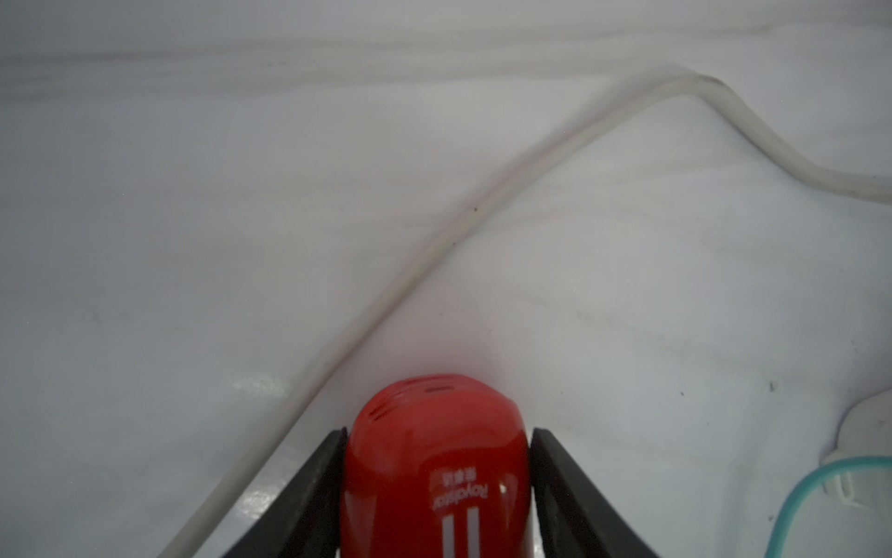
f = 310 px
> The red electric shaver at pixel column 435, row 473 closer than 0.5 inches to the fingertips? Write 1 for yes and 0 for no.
0
